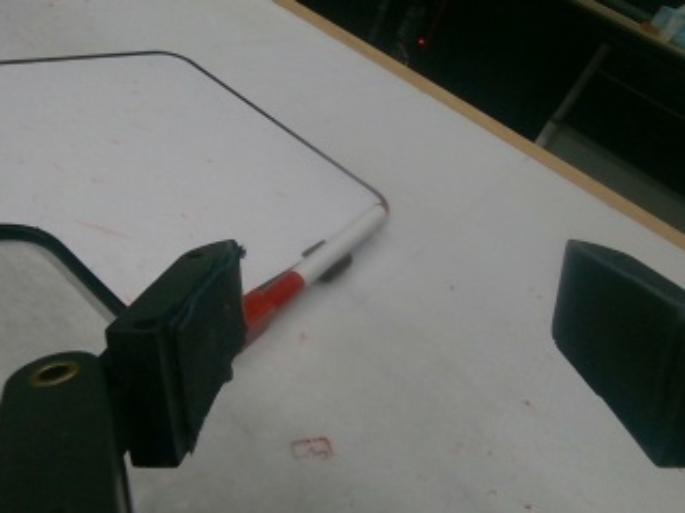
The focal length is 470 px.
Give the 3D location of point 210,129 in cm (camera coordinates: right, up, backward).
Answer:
(-7.6, 7.4, -27.5)

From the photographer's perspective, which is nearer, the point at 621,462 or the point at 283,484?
the point at 283,484

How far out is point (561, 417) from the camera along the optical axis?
0.199 meters

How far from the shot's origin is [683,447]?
0.228 ft

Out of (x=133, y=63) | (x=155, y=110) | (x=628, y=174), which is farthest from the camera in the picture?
(x=628, y=174)

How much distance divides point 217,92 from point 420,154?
0.487 feet

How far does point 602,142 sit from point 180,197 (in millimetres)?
1628

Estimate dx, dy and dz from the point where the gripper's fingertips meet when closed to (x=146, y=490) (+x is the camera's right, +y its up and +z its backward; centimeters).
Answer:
(-6.9, -6.0, -2.1)

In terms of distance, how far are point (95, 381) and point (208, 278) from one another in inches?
0.98

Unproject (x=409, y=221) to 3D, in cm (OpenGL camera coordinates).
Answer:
(4.0, 2.1, -27.5)

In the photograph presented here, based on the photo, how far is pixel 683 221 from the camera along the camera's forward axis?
1447 mm

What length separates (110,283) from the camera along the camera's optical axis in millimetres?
176

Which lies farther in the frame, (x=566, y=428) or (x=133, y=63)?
(x=133, y=63)

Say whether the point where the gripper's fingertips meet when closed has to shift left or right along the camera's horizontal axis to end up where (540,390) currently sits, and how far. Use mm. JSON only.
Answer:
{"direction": "right", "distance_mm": 76}

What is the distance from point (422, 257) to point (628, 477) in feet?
0.444

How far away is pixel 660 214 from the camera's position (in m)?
1.481

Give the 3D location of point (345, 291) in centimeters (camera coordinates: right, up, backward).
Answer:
(0.2, -1.6, -21.6)

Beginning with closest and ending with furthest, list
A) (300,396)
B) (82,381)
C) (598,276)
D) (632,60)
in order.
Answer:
(82,381), (598,276), (300,396), (632,60)

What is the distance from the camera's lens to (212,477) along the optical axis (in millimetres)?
140

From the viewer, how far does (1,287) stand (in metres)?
0.165

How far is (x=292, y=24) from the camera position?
0.472m

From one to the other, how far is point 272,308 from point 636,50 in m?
1.253

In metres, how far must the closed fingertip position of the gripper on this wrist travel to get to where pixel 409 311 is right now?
0.110

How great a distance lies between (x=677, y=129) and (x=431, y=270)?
154.8 centimetres

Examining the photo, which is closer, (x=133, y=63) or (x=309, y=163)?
(x=309, y=163)

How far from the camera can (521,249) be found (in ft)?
0.957

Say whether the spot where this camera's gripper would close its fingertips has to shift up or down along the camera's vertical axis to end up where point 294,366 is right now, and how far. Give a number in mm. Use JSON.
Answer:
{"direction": "down", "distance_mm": 35}
